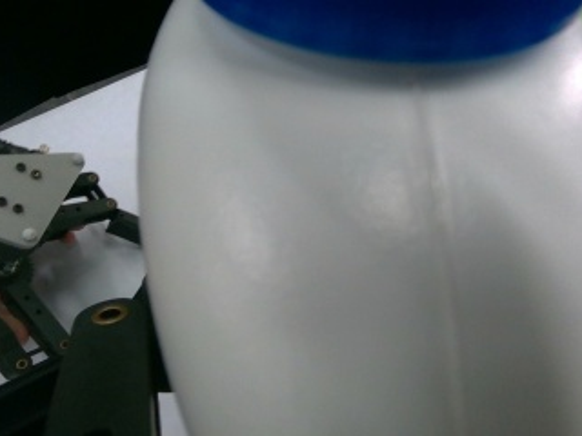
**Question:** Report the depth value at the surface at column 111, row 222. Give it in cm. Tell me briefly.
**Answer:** About 28 cm.

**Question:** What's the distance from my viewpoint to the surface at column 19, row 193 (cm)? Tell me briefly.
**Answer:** Its depth is about 19 cm.

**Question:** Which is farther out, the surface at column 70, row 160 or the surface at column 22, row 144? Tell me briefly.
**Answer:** The surface at column 22, row 144 is further away.

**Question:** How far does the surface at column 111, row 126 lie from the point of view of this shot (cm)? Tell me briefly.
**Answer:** Approximately 39 cm.

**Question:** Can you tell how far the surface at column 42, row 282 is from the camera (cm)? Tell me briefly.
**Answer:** About 30 cm.

